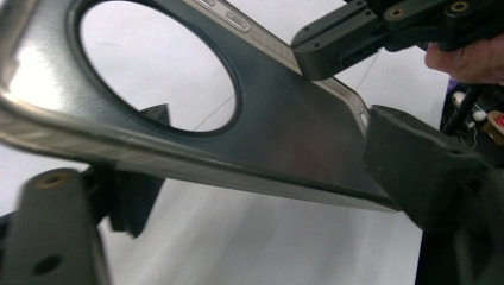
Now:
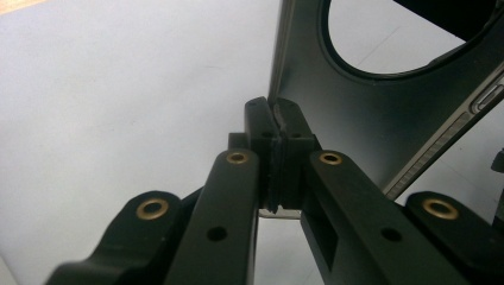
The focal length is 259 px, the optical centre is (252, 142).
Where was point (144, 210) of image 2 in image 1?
on the gripper
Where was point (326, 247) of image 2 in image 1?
on the gripper
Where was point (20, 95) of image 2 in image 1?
out of view
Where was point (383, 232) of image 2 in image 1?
on the gripper
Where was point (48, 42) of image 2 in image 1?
out of view
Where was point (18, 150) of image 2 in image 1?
out of view
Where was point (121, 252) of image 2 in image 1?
on the gripper
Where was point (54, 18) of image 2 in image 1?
out of view
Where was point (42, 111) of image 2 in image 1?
out of view
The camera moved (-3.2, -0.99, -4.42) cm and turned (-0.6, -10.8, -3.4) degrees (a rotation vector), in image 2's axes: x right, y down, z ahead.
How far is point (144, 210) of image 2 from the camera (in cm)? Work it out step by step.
Same point in image 1: it moves with the camera, so can't triangulate
Depth by eye: about 6.3 cm
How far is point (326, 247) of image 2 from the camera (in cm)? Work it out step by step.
Same point in image 1: it moves with the camera, so can't triangulate
Depth by eye: about 7.3 cm
